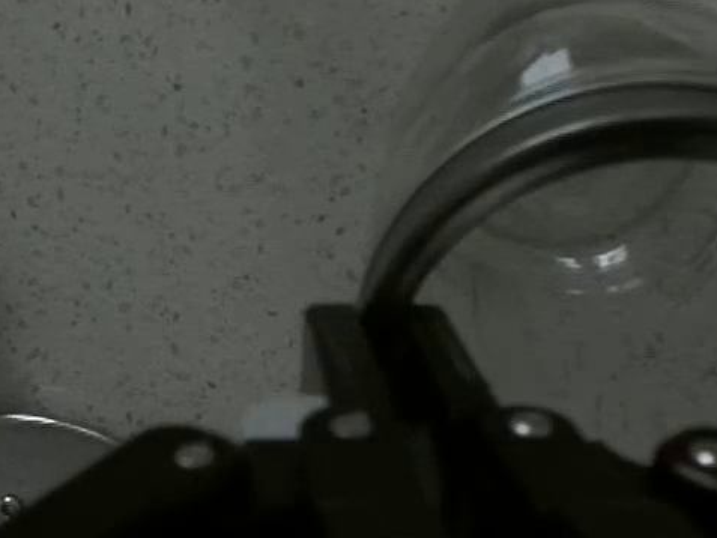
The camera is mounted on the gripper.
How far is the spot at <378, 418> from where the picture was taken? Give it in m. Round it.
0.13 m
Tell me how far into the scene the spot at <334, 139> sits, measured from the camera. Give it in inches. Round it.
13 in
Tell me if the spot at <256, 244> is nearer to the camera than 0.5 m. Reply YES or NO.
YES
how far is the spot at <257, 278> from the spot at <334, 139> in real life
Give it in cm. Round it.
5 cm
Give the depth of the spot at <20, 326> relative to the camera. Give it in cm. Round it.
37 cm
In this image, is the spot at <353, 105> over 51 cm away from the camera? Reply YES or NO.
NO
